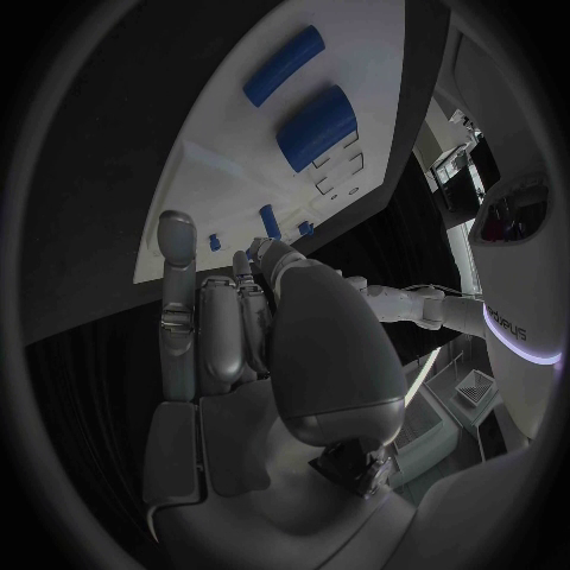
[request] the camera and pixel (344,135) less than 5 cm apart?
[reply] No.
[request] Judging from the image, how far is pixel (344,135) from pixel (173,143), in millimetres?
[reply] About 121 mm.
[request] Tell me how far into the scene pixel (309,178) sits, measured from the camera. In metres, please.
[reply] About 0.194 m.
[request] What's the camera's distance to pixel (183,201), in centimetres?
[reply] About 11.0 cm.
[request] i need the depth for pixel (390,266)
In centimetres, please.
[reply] About 134.1 cm.
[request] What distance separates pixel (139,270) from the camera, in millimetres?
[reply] About 171 mm.
